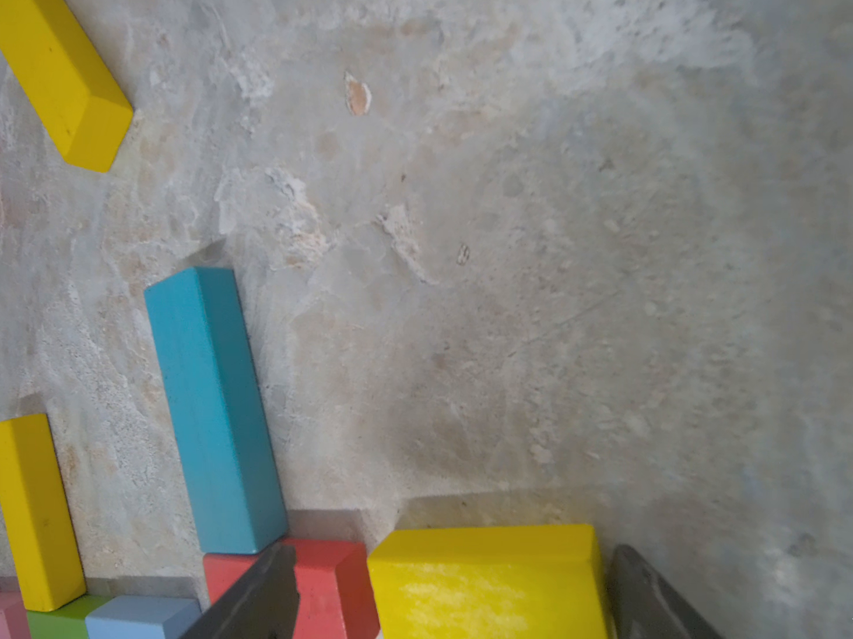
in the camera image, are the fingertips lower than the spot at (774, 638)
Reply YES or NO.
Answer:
NO
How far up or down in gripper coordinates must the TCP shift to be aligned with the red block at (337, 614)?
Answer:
31 mm down
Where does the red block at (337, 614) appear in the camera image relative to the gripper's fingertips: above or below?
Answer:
below
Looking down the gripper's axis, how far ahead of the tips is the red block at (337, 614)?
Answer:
about 7 mm
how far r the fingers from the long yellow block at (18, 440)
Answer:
about 233 mm
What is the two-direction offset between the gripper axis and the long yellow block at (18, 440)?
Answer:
212 mm to the left, 39 mm down
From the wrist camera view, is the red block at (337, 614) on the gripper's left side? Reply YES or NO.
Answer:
YES
